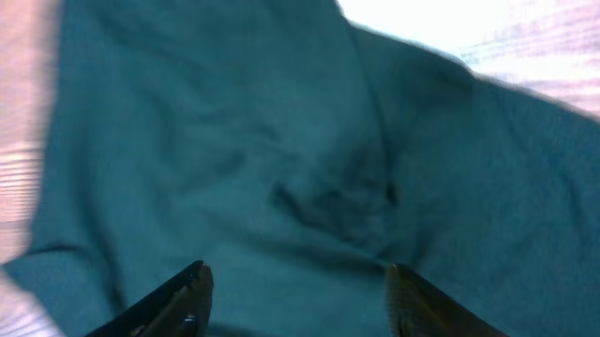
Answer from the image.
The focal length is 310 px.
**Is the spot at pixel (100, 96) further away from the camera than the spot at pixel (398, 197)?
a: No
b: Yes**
b

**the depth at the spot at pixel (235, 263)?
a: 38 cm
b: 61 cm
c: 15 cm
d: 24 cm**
d

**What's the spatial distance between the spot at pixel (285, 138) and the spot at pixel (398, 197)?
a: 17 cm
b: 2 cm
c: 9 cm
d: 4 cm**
c

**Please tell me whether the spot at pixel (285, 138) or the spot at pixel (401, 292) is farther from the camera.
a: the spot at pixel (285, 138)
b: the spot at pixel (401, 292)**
a

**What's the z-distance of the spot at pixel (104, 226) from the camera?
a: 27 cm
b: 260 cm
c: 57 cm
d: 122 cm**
a

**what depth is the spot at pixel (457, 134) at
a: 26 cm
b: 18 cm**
b

